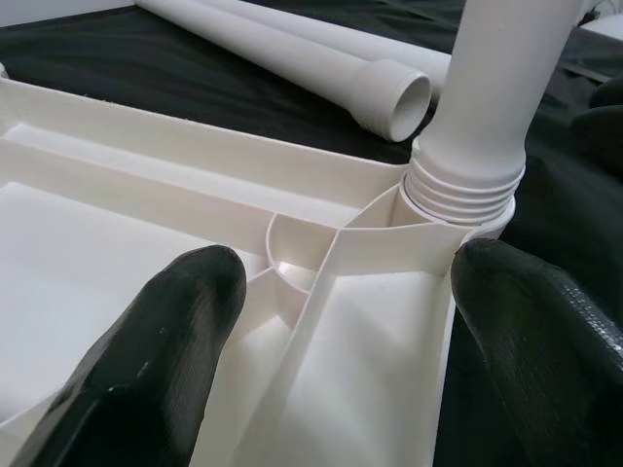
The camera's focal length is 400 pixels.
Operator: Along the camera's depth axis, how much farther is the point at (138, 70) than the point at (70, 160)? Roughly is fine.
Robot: Approximately 125 millimeters
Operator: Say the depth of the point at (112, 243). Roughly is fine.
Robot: Approximately 213 millimeters
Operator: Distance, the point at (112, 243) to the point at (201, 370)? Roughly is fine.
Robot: Approximately 167 millimeters
